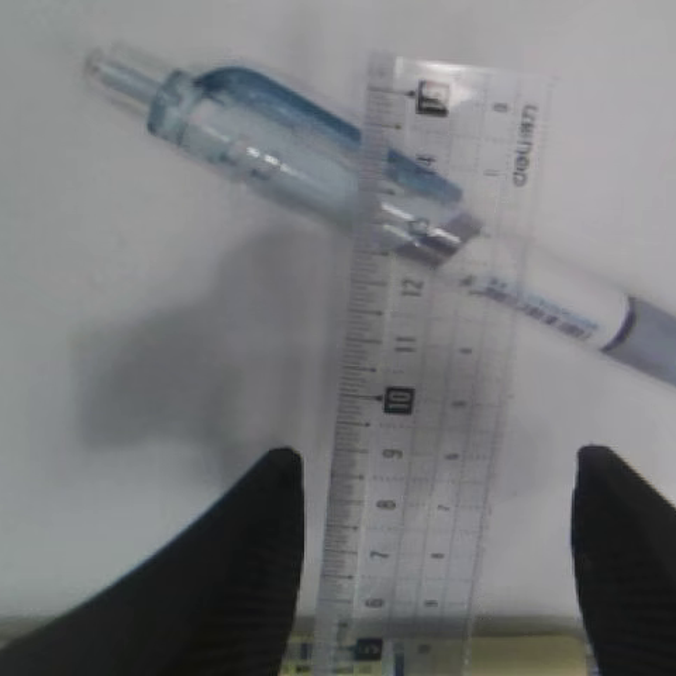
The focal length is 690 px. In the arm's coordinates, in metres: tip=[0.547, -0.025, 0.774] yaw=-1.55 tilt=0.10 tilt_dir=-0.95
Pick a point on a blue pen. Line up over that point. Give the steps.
Blue pen: at (455, 254)
Spot straight below the gripper: (435, 466)
Gap right in the image: about 0.003 m
Gap up in the image: about 0.041 m
Image right, in the arm's axes = (cos(yaw), sin(yaw)) = (cos(-1.55), sin(-1.55)) = (0.021, -1.000)
Image up, in the arm's axes = (-sin(yaw), cos(yaw)) = (1.000, 0.021)
Move = gap right * image right + gap up * image up = 0.003 * (0.021, -1.000) + 0.041 * (1.000, 0.021) = (0.041, -0.002) m
Target = tip + move = (0.547, -0.025) + (0.041, -0.002) = (0.588, -0.027) m
Distance to move = sqrt(0.041^2 + (-0.002)^2) = 0.041 m
Lined up to begin with (within 0.02 m)? 0.041 >= 0.02, so no
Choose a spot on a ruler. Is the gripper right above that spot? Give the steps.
Ruler: at (434, 366)
Spot straight below the gripper: (435, 466)
Gap right in the image: about 0.000 m
Gap up in the image: about 0.020 m
Image right, in the arm's axes = (cos(yaw), sin(yaw)) = (cos(-1.55), sin(-1.55)) = (0.021, -1.000)
Image up, in the arm's axes = (-sin(yaw), cos(yaw)) = (1.000, 0.021)
Move = gap right * image right + gap up * image up = 0.000 * (0.021, -1.000) + 0.020 * (1.000, 0.021) = (0.020, 0.000) m
Target = tip + move = (0.547, -0.025) + (0.020, 0.000) = (0.567, -0.025) m
Distance to move = sqrt(0.020^2 + 0.000^2) = 0.02000 m
Lined up (within 0.02 m)? 0.02000 >= 0.02, so no
